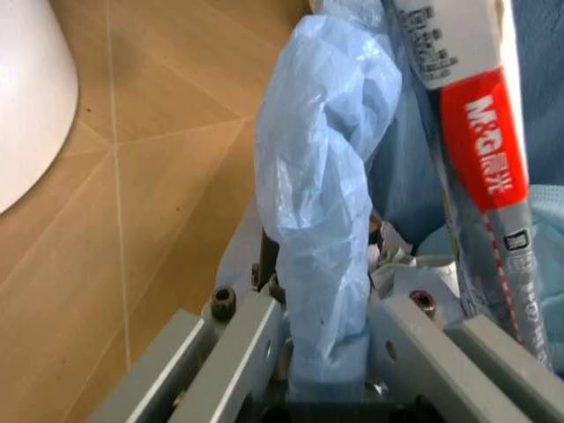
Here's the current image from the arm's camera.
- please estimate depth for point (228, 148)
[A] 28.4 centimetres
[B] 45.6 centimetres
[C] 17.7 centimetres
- B
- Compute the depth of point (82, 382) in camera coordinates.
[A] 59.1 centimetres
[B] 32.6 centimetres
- B
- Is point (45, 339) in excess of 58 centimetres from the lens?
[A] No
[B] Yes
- A
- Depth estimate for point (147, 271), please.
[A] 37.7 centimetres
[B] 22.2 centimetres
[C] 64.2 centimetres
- A
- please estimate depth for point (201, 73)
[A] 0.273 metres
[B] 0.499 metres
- B
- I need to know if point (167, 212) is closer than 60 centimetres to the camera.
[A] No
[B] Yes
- B
